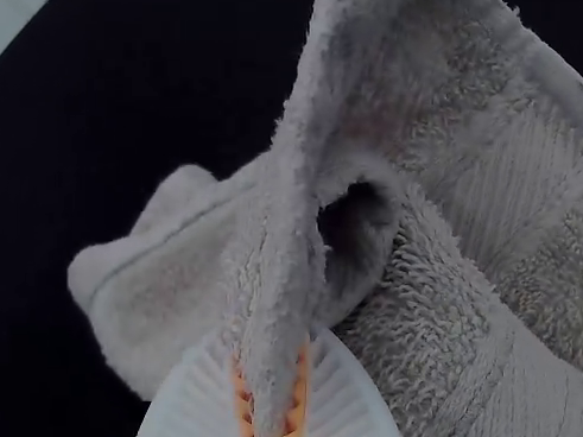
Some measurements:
pixel (297, 23) observed depth: 29.3cm
sensor-to-pixel (166, 11) distance: 33.6cm
measured depth of pixel (84, 19): 36.9cm
depth reading for pixel (50, 245): 30.2cm
camera range to pixel (173, 97): 30.3cm
distance pixel (50, 245) to pixel (173, 97): 9.4cm
pixel (17, 189) z distance from camera: 32.8cm
distance camera to pixel (97, 230): 29.2cm
